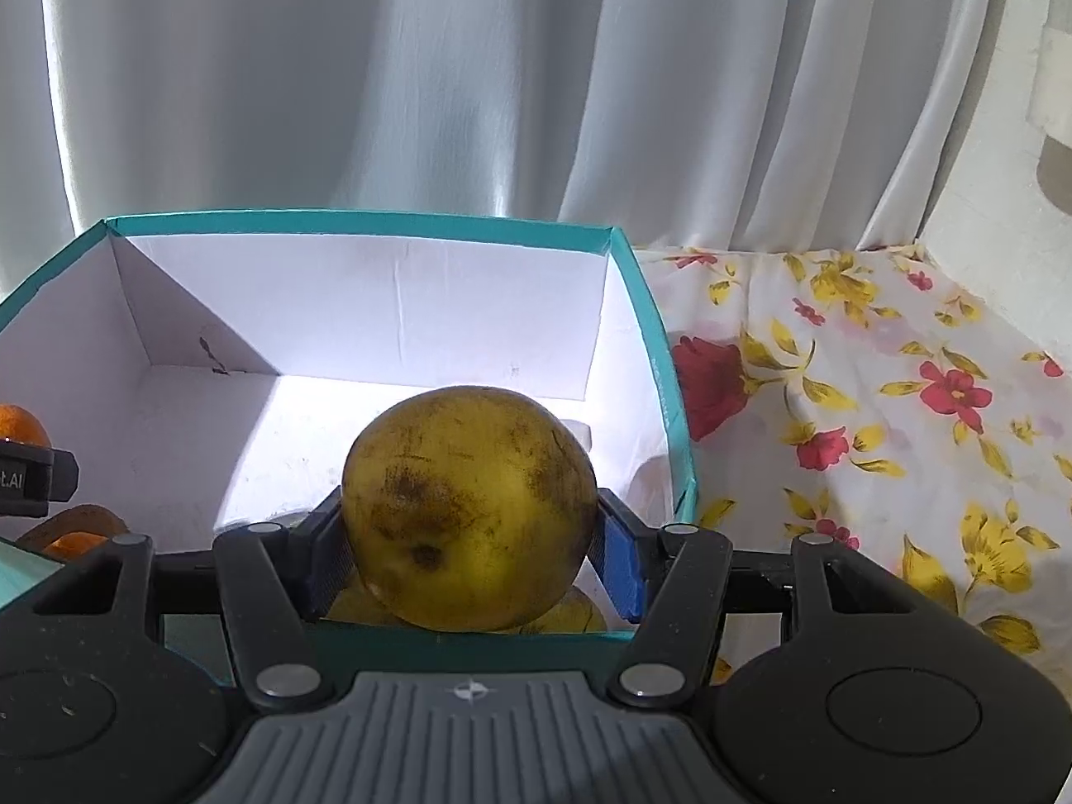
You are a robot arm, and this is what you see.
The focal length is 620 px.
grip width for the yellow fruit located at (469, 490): 4.9 centimeters.
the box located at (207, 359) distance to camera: 35.9 centimeters.
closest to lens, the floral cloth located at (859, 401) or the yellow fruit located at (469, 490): The yellow fruit.
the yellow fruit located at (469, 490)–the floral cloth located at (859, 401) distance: 33.7 centimeters.
